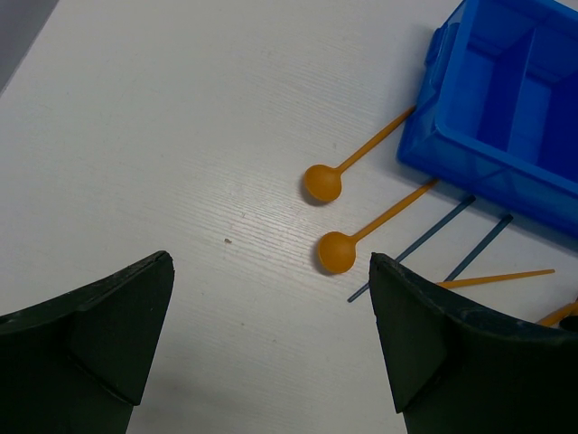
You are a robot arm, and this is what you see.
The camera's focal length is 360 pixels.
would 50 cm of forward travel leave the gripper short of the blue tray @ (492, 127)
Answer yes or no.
No
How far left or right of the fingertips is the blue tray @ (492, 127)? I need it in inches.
Around 9.4 in to the right.
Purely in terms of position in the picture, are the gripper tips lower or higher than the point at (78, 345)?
In the picture, the gripper tips appear higher than the point at (78, 345).
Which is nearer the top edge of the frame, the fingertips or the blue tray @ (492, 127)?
The blue tray @ (492, 127) is nearer the top of the frame than the fingertips.
